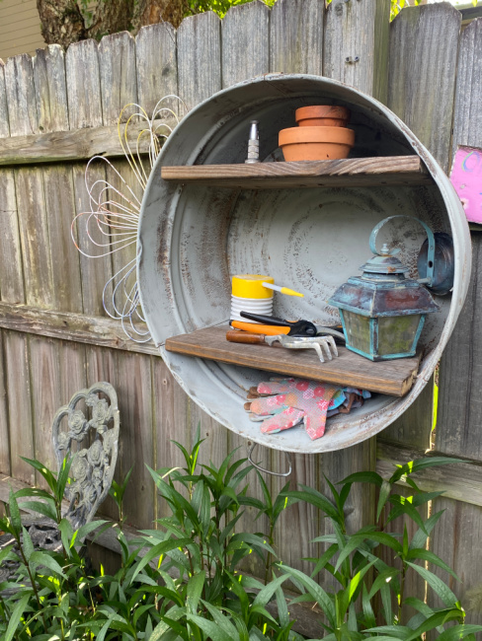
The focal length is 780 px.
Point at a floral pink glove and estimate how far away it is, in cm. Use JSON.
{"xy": [293, 405], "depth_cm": 145.0}
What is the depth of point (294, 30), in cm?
153.2
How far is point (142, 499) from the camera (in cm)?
199.1
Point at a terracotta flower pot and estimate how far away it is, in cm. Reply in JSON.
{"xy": [315, 143], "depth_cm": 132.9}
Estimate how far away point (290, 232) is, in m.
1.566
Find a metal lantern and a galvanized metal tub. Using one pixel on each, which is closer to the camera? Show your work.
Metal lantern: pixel (391, 299), depth ≈ 129.5 cm
Galvanized metal tub: pixel (282, 243), depth ≈ 158.0 cm
Depths: 129.5 < 158.0
Closer: metal lantern
